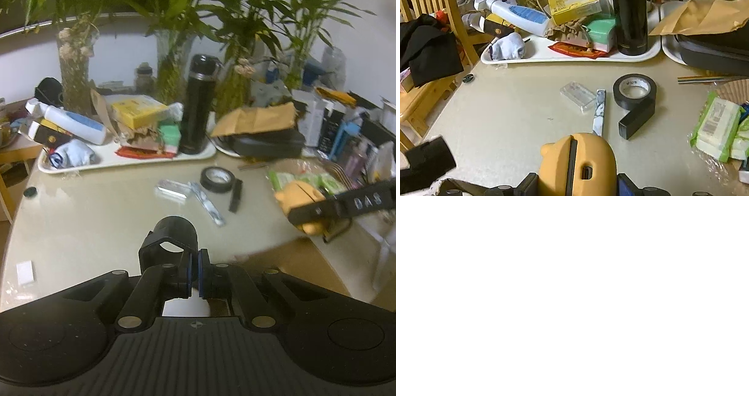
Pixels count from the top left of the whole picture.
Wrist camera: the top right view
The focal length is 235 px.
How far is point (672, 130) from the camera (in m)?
0.325
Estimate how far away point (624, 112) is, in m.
0.365
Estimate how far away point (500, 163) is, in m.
0.349
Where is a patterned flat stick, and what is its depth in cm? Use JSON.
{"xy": [600, 112], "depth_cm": 36.0}
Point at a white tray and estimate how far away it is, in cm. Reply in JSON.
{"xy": [568, 56], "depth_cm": 47.9}
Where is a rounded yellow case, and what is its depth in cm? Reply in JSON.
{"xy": [577, 174], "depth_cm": 13.1}
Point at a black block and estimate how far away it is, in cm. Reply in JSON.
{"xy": [636, 118], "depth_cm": 31.6}
